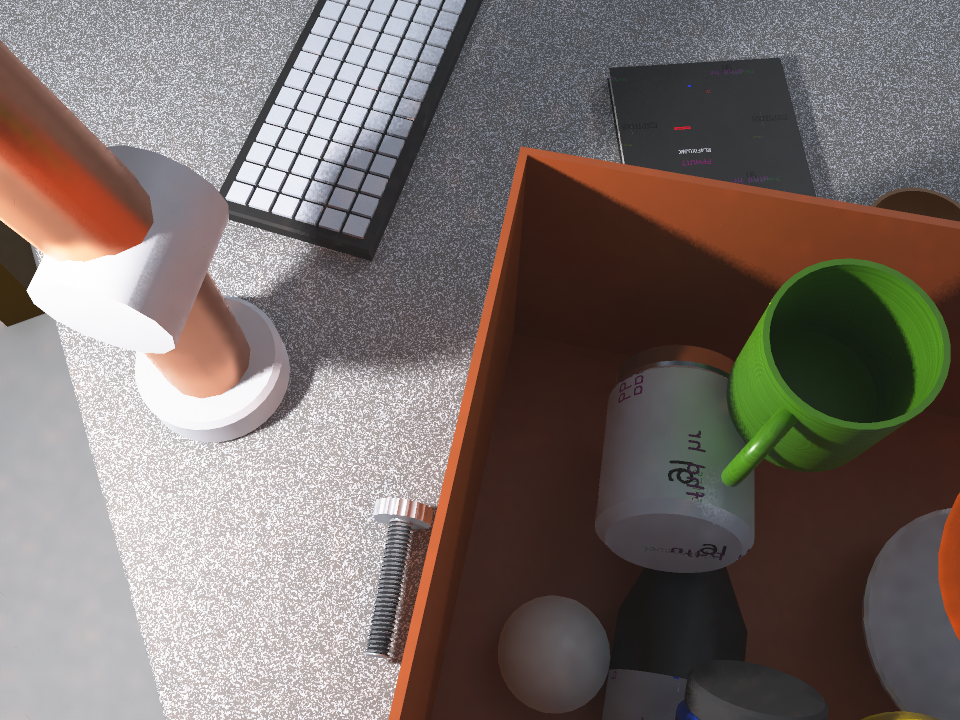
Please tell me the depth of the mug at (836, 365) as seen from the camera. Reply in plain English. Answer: The mug at (836, 365) appears at a camera distance of 49.9cm.
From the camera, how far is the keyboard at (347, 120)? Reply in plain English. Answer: In camera coordinates, the keyboard at (347, 120) has a depth of 71.9cm.
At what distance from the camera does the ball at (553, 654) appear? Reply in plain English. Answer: Along the camera's viewing axis, the ball at (553, 654) is 51.1cm out.
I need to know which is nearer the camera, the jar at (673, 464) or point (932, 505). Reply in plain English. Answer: Of the two, the jar at (673, 464) and point (932, 505), the one nearest the camera is the jar at (673, 464).
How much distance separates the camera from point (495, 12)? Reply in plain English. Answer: The distance from the camera to point (495, 12) is 78.5cm.
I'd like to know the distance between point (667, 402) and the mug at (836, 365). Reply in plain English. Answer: Point (667, 402) and the mug at (836, 365) sit about 9.5cm from each other.
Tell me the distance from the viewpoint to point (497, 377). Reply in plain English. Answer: The distance between the camera and point (497, 377) comes out to 57.0cm.
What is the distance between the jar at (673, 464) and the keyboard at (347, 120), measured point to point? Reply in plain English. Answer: A straight line from the jar at (673, 464) to the keyboard at (347, 120) would be 40.1cm long.
